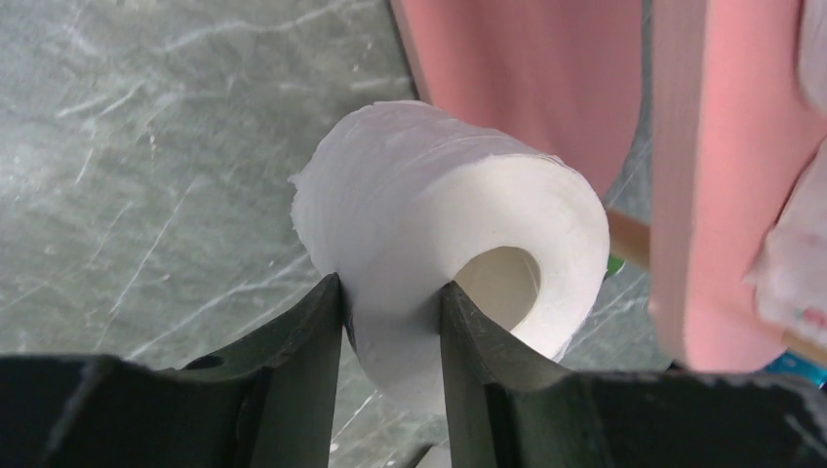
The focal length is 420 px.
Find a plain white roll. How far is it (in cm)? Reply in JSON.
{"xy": [429, 197], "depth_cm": 11.9}
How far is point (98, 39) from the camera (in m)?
0.197
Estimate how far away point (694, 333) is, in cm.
16.3
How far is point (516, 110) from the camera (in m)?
0.286
